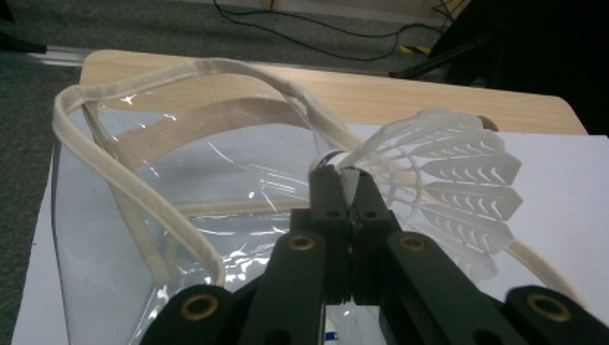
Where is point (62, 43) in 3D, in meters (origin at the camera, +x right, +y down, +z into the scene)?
(-0.825, -0.440, 1.085)

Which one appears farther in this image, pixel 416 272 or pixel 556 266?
pixel 556 266

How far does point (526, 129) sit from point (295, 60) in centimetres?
99.7

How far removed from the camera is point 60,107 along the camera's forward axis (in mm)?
169

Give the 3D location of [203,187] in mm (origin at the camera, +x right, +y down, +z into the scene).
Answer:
(-95, 14, 301)

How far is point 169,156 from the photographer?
0.304 m

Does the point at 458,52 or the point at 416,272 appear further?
the point at 458,52

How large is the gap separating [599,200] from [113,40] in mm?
1404

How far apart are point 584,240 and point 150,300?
1.715 feet

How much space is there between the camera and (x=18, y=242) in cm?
82.7

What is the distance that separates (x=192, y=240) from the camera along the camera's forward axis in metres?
0.140

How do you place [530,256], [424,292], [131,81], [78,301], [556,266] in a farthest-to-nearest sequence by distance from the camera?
[556,266], [78,301], [131,81], [530,256], [424,292]

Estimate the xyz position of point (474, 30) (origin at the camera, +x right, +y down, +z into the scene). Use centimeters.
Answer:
(70.5, -59.0, 130.5)

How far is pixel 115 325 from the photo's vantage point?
241 millimetres

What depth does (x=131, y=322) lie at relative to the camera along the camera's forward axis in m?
0.244

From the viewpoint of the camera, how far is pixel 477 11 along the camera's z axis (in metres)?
1.260

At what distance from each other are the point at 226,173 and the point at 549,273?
0.259m

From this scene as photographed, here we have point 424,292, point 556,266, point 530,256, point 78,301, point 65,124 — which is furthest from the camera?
point 556,266

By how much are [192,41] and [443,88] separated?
1.040m

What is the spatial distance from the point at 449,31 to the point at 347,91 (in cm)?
120.9

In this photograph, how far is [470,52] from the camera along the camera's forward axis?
4.380 ft

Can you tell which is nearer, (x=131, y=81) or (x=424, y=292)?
(x=424, y=292)

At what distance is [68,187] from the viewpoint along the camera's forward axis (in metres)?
0.274
